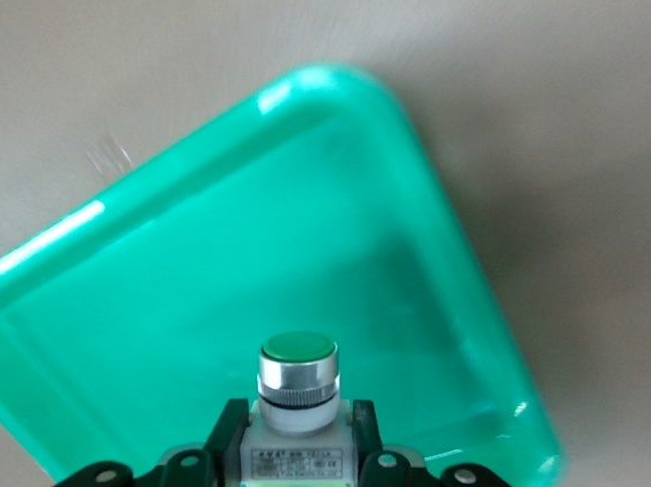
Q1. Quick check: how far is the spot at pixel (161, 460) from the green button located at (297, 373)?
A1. 0.046 metres

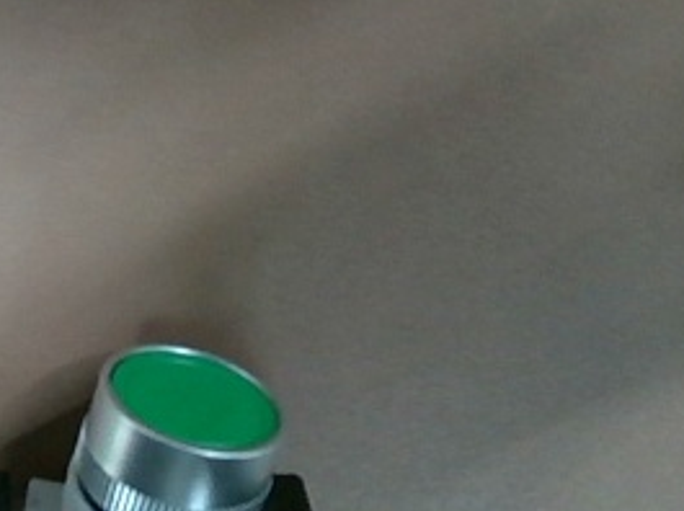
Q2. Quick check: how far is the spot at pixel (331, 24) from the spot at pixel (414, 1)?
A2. 0.012 metres

